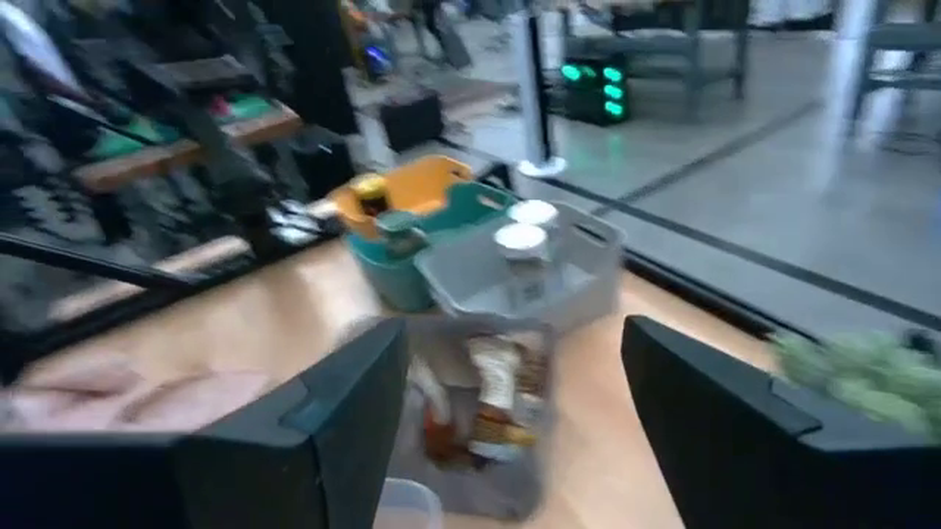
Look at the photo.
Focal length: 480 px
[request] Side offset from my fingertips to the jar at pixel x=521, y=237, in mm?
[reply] right 39 mm
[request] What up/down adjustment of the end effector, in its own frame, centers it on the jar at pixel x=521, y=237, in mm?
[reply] down 82 mm
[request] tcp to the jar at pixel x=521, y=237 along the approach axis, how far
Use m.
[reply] around 0.341 m
